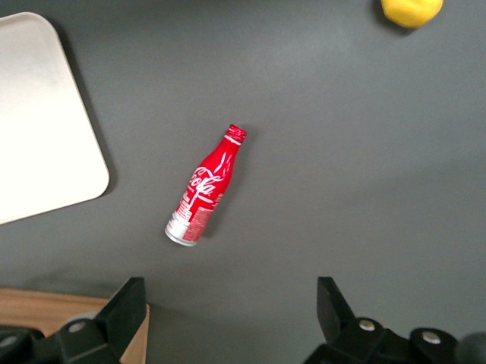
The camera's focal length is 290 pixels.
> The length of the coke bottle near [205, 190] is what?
18.4 cm
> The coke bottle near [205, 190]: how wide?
5.0 cm
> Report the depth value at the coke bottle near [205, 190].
40.1 cm
